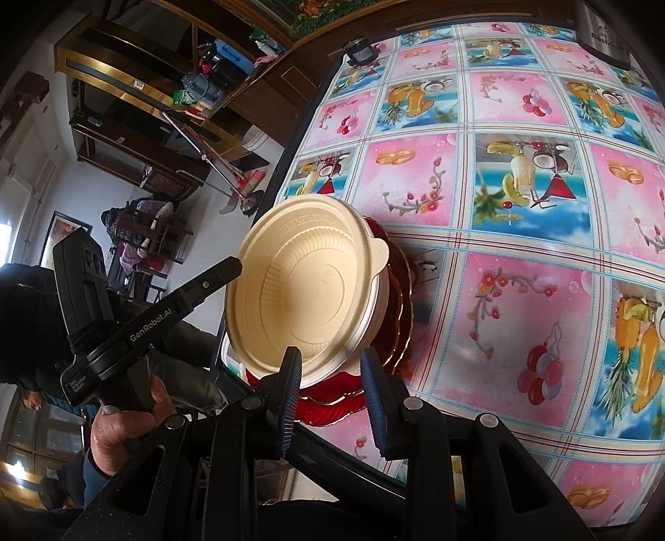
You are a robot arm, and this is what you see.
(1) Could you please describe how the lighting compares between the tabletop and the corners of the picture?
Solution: The tabletop is brightly lit, while the corners of the picture are dark.
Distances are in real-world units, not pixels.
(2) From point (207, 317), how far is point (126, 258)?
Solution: 1.778 meters
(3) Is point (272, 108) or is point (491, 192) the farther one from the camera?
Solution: Point (272, 108), by depth.
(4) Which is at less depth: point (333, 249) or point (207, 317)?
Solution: Point (333, 249) is nearer the lens.
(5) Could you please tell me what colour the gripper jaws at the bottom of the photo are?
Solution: Black
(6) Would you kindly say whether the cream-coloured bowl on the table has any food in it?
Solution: No, the cream-coloured bowl is empty.
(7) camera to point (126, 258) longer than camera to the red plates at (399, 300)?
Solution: yep
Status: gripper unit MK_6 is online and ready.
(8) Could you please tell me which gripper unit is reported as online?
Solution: The gripper unit reported as online is MK_6.
